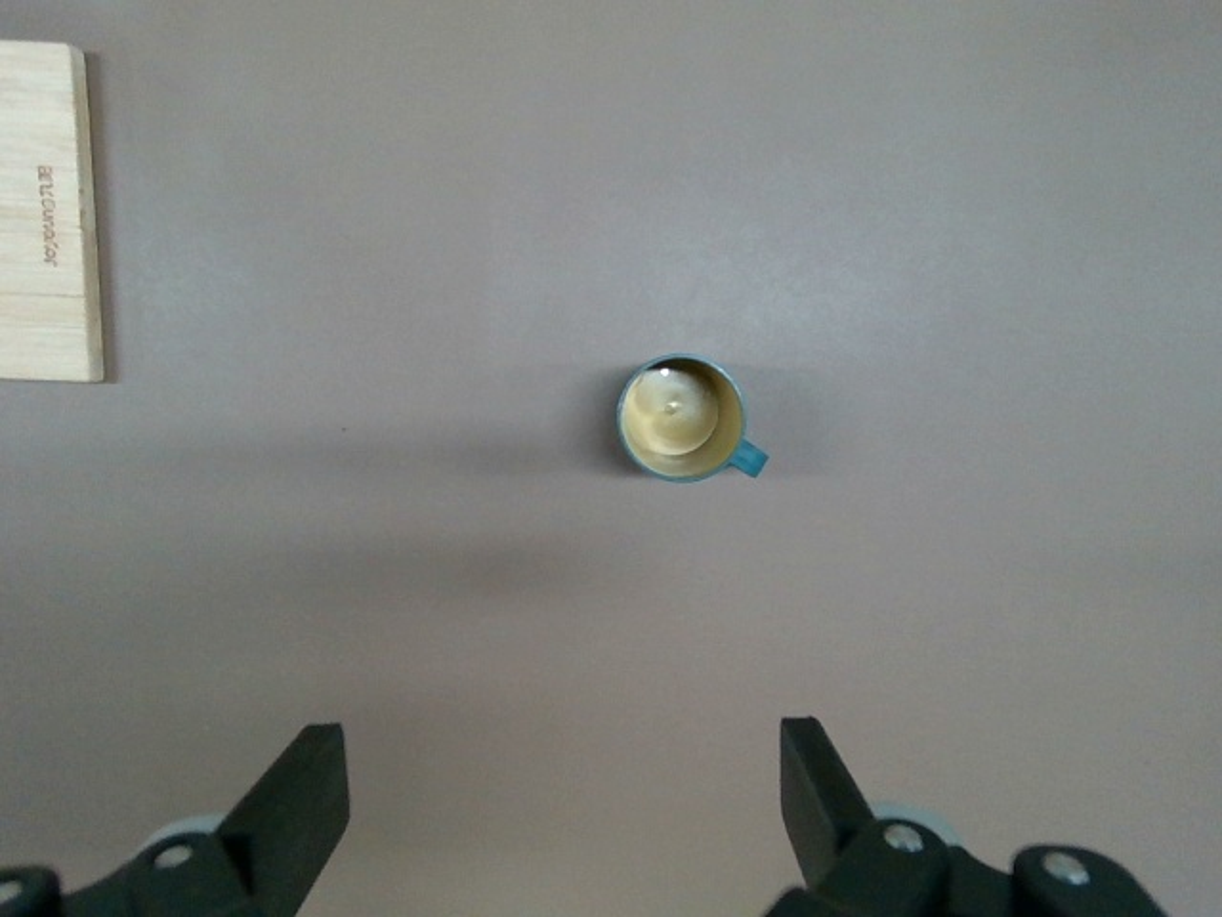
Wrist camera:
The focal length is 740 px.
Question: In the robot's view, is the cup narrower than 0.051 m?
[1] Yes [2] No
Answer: 2

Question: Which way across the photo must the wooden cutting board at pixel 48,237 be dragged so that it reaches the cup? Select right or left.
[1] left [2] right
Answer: 2

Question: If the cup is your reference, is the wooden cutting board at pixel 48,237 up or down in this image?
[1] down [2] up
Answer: 2

